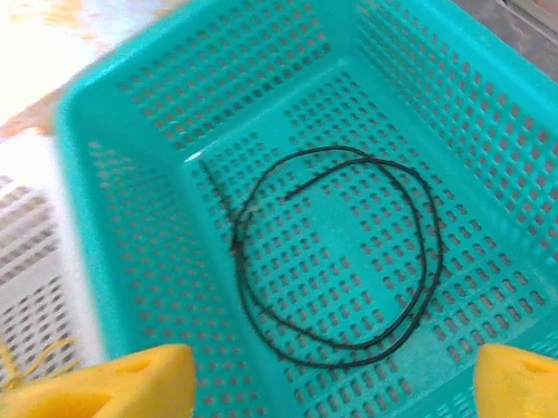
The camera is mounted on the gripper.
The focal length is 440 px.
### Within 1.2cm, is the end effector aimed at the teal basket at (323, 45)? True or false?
false

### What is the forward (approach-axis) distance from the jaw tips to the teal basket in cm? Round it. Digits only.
34

